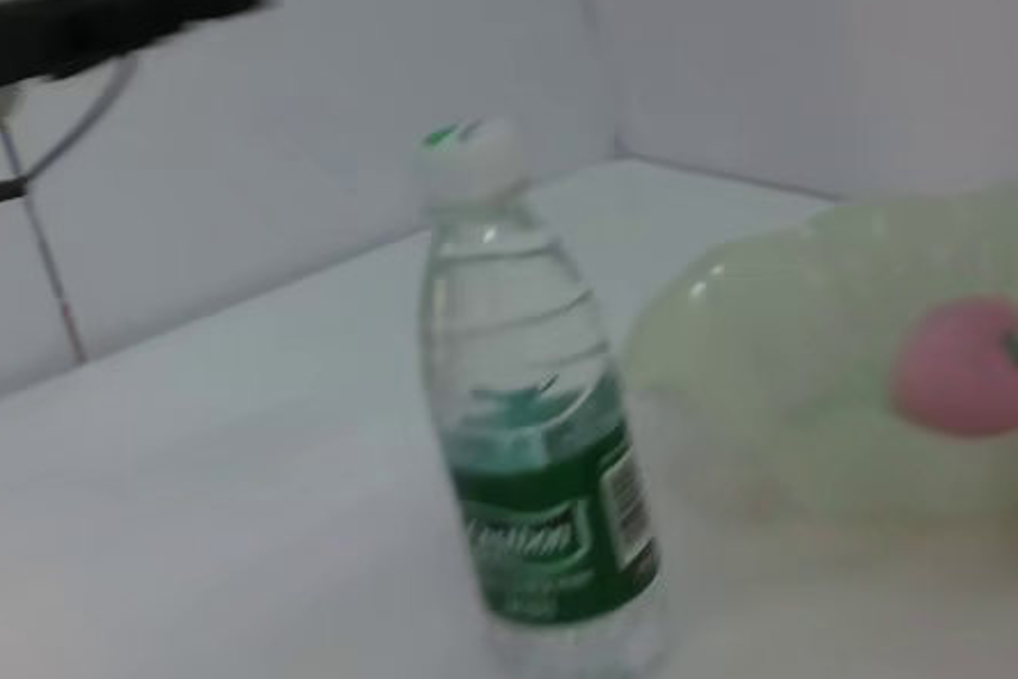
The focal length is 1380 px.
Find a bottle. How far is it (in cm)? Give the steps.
Position in the image: (523, 388)
Endpoints: (439, 432), (619, 387)
Size in the image = √((619 - 439)² + (432 - 387)²) = 186 px
True size ≈ 5.6 cm
Distance from the camera = focal length · true size / size in the image = 1380 · 5.6 / 186 = 41.5 cm
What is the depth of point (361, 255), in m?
0.946
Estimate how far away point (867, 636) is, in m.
0.426
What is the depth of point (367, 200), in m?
0.943
